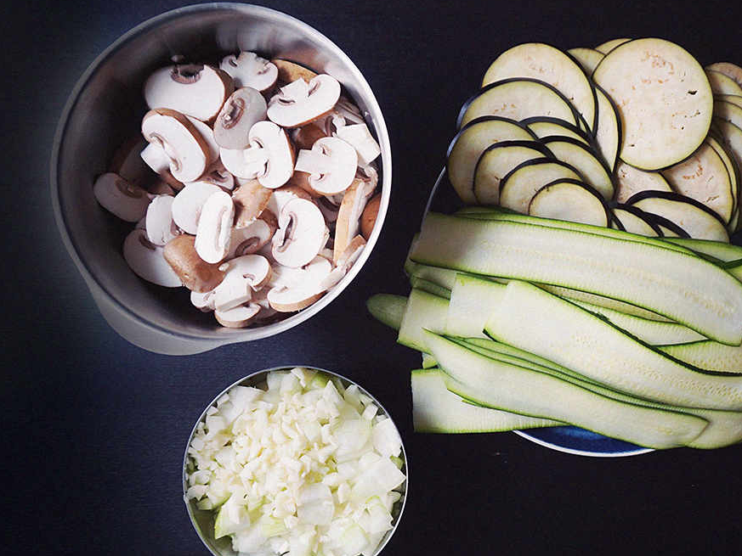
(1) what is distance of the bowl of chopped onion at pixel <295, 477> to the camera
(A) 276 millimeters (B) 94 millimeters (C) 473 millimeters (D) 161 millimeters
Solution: C
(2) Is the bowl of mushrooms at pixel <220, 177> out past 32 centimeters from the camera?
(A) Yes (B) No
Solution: A
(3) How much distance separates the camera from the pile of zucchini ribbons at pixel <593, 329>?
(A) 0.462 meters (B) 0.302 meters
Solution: A
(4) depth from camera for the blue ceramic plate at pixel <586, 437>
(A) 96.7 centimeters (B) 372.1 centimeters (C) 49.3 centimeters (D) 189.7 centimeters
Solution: C
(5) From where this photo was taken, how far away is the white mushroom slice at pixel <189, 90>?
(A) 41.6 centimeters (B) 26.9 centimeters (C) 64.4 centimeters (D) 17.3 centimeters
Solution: A
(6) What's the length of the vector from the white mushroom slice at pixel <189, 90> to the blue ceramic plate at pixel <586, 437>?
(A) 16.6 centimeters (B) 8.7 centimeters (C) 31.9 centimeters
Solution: C
